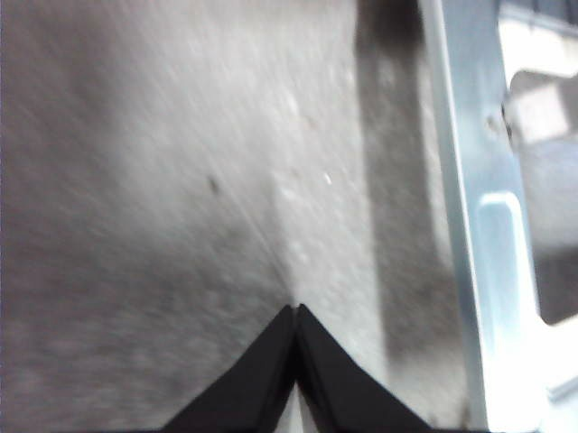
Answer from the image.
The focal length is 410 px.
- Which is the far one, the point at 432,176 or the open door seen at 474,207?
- The point at 432,176
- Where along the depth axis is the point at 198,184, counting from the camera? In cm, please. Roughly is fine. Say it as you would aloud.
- Twelve centimetres
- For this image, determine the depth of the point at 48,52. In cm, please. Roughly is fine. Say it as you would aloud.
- Ten centimetres
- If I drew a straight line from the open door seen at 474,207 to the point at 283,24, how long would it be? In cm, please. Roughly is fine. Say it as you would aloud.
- Nine centimetres
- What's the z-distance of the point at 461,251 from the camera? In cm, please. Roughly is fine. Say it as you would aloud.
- Eleven centimetres
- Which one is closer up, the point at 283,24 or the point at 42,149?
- The point at 42,149
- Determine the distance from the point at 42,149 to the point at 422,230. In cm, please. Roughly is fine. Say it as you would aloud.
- Thirteen centimetres
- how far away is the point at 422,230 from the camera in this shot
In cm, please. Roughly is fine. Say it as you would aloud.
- Sixteen centimetres
